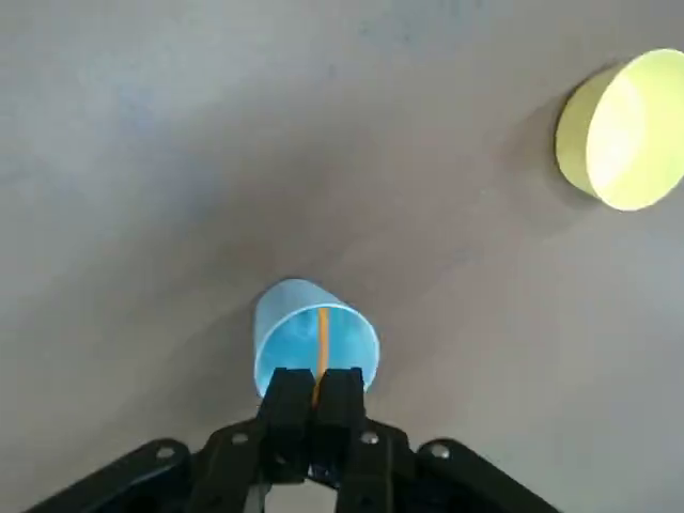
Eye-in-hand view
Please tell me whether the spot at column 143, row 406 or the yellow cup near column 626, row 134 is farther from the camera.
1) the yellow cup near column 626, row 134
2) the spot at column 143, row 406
1)
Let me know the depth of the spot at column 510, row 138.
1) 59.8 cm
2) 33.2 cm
2)
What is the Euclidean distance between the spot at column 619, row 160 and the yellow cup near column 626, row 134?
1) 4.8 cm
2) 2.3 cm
2)
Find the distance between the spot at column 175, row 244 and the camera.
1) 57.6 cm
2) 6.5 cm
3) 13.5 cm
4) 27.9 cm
4)
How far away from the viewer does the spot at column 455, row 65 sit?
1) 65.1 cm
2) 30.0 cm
2)
